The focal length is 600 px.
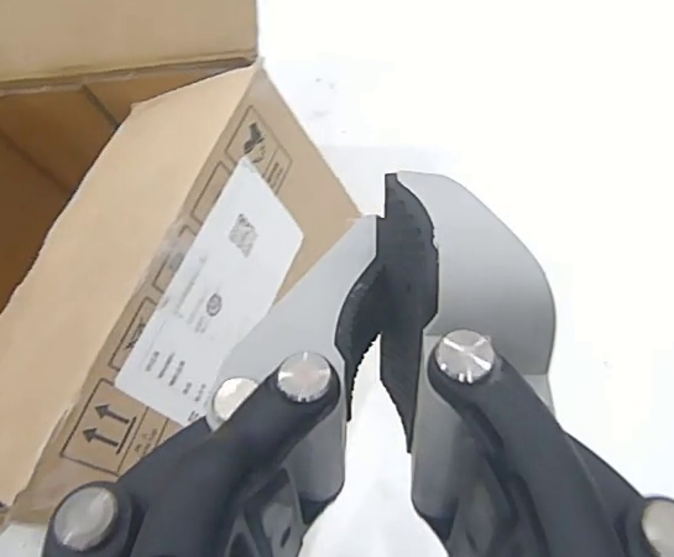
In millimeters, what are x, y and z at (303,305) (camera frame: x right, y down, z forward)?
(-7, 5, 108)

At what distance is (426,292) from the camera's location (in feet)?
0.347

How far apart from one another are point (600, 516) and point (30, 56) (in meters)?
0.465

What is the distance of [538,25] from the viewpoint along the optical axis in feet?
1.521

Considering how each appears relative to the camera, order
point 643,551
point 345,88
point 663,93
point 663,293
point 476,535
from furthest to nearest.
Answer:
point 345,88, point 663,93, point 663,293, point 476,535, point 643,551

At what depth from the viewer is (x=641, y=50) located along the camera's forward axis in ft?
1.332

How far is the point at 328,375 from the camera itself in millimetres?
86

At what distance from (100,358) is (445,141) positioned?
288mm

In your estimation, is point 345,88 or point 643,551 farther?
point 345,88

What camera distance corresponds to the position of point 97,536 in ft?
0.229

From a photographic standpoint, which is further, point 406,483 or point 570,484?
point 406,483

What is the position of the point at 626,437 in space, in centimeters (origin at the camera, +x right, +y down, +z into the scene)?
(14.5, 8.2, 29.4)

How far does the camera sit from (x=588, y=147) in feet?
1.266

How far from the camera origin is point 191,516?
0.223ft

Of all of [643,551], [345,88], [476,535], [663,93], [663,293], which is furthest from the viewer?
[345,88]

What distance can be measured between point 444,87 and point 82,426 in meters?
0.359

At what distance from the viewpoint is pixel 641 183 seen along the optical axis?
1.168ft

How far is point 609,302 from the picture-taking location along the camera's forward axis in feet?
1.083

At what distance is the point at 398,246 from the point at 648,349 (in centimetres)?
25.1

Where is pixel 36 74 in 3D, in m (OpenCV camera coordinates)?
(-0.212, -0.142, 0.416)

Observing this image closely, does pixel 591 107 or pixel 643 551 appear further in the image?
pixel 591 107

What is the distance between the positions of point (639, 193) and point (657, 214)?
0.019 meters
